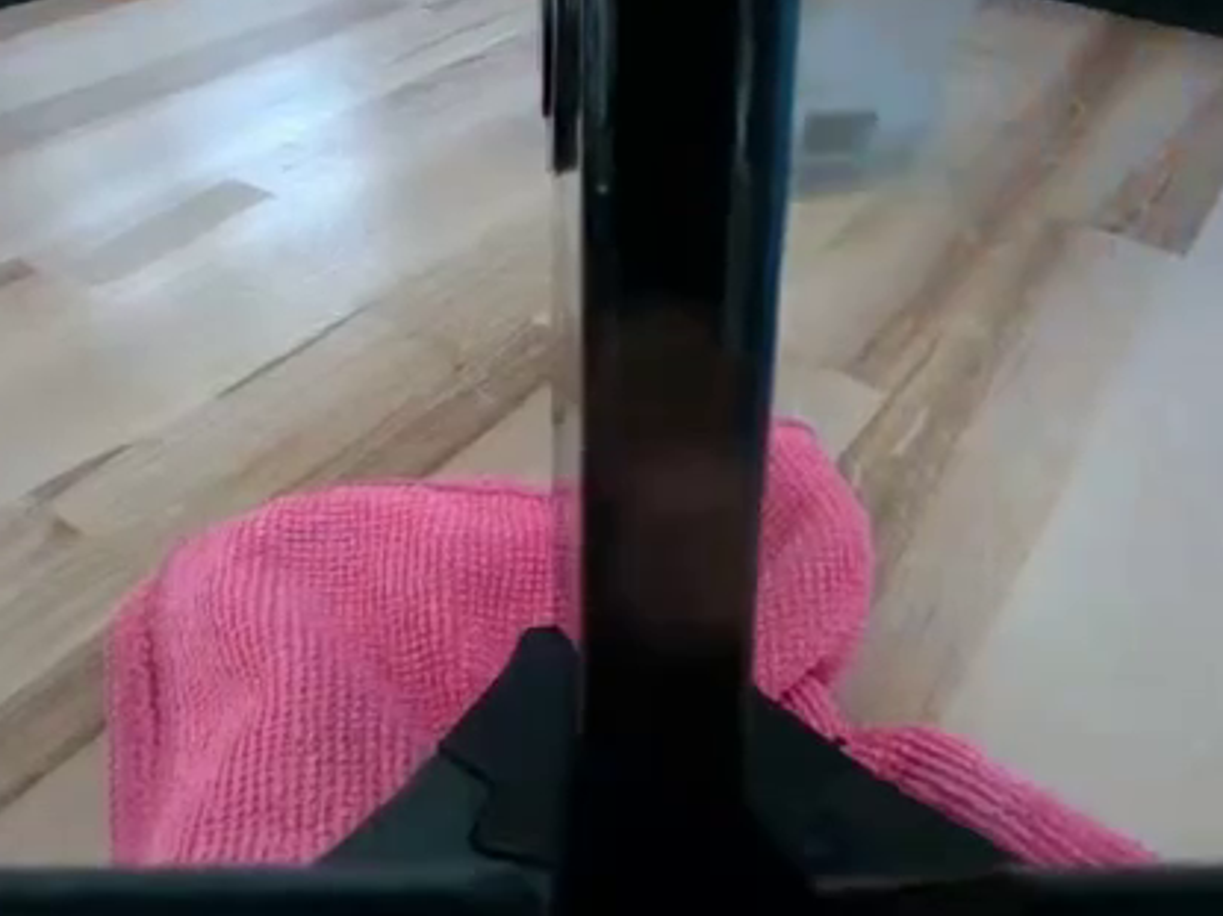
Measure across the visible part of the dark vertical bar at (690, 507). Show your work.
Real span ≈ 1.2 cm
Edges: (580, 505), (757, 509)
Span in the image = sqrt((757 - 580)^2 + (509 - 505)^2) = 177 px
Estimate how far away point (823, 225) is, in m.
0.298
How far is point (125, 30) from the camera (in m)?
0.399
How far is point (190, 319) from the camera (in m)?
0.253
